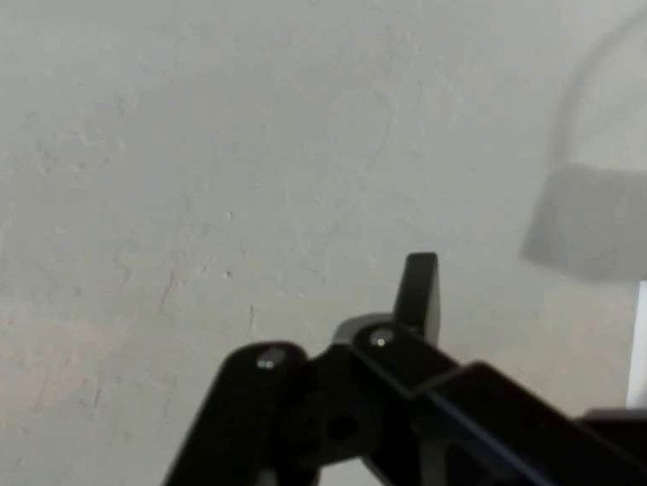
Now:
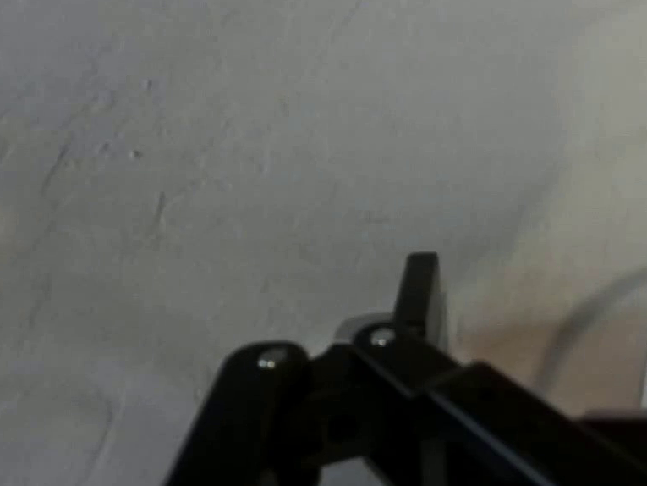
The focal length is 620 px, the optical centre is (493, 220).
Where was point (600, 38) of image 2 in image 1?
[578, 156]
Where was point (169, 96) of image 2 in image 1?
[247, 224]
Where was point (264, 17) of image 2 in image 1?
[314, 153]
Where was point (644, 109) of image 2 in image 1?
[613, 214]
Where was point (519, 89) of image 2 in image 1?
[516, 203]
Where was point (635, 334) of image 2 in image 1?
[613, 397]
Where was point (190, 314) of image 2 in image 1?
hidden
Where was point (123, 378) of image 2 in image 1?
hidden
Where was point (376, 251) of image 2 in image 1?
hidden
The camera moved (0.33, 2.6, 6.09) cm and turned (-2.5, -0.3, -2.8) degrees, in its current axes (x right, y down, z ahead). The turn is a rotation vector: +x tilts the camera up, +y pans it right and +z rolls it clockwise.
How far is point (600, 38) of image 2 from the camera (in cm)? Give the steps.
In image 1: (578, 156)
Lens distortion: small
With the camera's turn undone = (578, 156) rotated by (2.5, 0.3, 2.8) degrees = (585, 133)
Parallax in y = 133 − 38 = 95 px
Pixels from centre = 133 − 220 = -87 px
Depth = (focal length × move down − pixels from centre × move ahead) ÷ parallax = (620 × 2.6 − (-87) × 6.09) ÷ 95 = (1612 − (-529.83)) ÷ 95 = 2141.83 ÷ 95 = 22.5 cm
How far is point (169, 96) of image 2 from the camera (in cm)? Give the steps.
In image 1: (247, 224)
Lens distortion: small
With the camera's turn undone = (247, 224) rotated by (2.5, 0.3, 2.8) degrees = (251, 185)
Parallax in y = 185 − 96 = 89 px
Pixels from centre = 185 − 220 = -35 px
Depth = (focal length × move down − pixels from centre × move ahead) ÷ parallax = (620 × 2.6 − (-35) × 6.09) ÷ 89 = (1612 − (-213.15)) ÷ 89 = 1825.15 ÷ 89 = 20.5 cm
